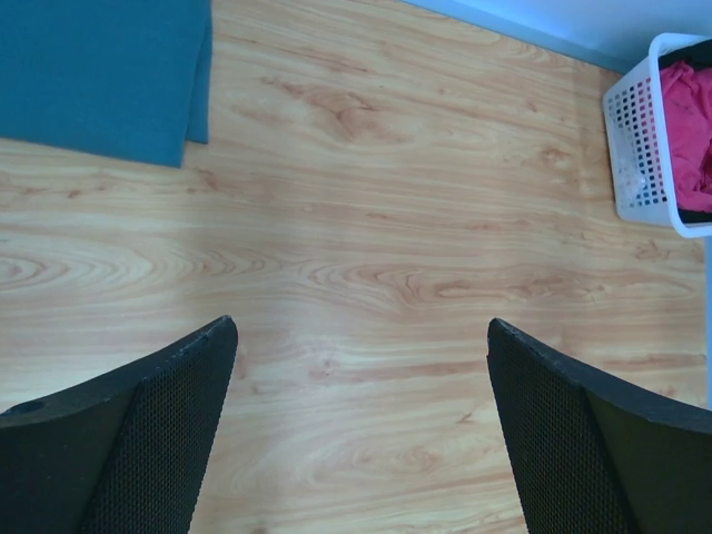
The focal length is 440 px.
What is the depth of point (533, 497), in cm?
10.8
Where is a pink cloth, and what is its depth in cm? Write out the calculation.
Location: (685, 88)
Edge pixels: (686, 63), (686, 208)
Size in the image = 208 - 63 = 145 px
Physical size ≈ 19.1 cm
Depth = focal length × physical size / size in the image = 440 × 19.1 / 145 = 58.0 cm
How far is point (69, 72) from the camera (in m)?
0.35
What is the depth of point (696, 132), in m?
0.59
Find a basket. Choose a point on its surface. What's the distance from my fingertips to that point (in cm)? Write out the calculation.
Where the fingertips would meet: pixel (360, 330), depth ≈ 14.9 cm
Basket: pixel (634, 111), depth ≈ 58.9 cm
Ahead = object depth - fingertip depth = 58.9 - 14.9 = 44.0 cm
Right of the fingertips ≈ 37.3 cm
Down from the fingertips ≈ -23.8 cm
Distance = √(ahead² + right² + down²) = √(44.0² + 37.3² + (-23.8)²) = 62.4 cm
